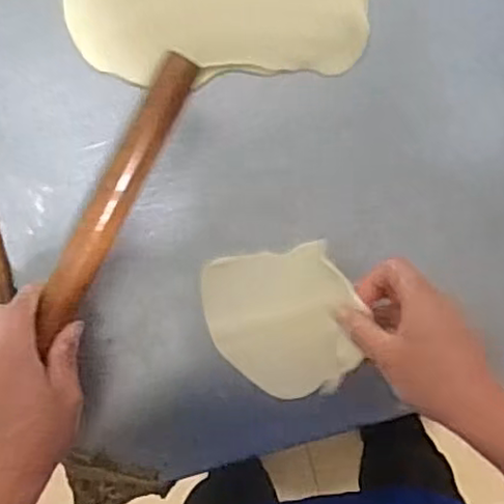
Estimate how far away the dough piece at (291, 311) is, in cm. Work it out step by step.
Edges: (202, 307), (364, 307)
Actual size ≈ 13.0 cm
Size in the image = 364 − 202 = 162 px
Focal length ≈ 690 px
Distance = focal length × actual size / size in the image = 690 × 13.0 / 162 = 55.4 cm
